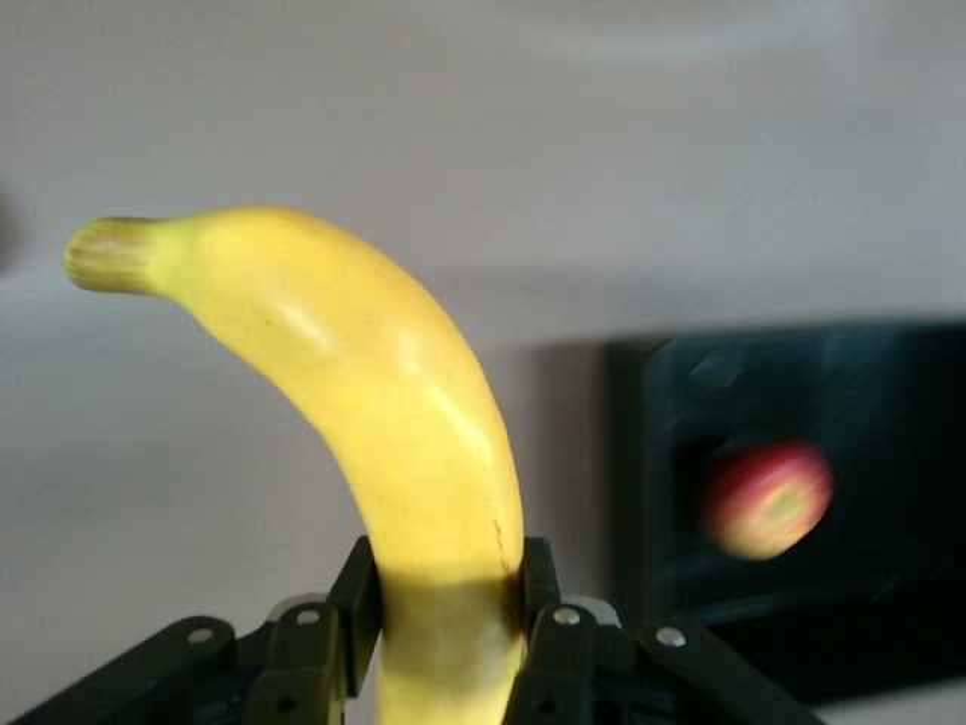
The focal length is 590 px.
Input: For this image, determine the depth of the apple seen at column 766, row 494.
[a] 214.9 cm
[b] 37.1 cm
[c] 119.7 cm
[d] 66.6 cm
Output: b
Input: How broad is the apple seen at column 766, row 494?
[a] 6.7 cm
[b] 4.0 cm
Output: a
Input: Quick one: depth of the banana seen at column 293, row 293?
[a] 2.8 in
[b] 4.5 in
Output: b
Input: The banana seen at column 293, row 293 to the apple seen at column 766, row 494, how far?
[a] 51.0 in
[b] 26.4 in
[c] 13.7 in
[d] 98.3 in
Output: c
